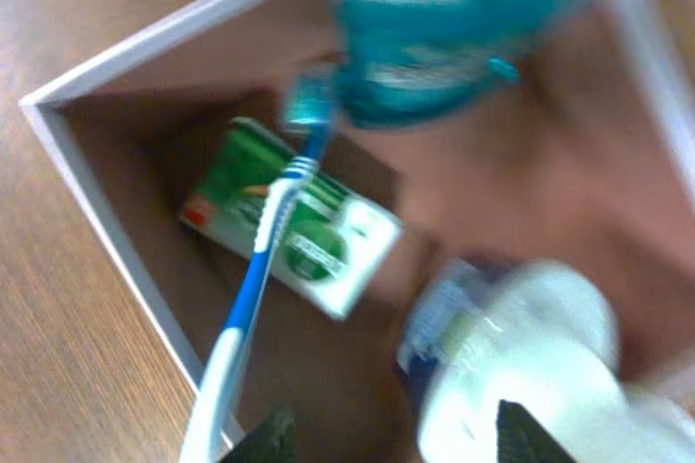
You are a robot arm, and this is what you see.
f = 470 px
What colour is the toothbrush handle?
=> Blue and white
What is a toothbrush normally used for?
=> Cleaning teeth
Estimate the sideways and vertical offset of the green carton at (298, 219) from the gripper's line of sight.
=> left: 3.9 cm, up: 0.0 cm
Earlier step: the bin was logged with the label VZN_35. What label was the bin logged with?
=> The bin was logged with the label VZN_35.
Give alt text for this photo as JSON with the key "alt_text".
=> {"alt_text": "Blurry view of a toothbrush, a small carton and other items in an open box on a wooden surface"}
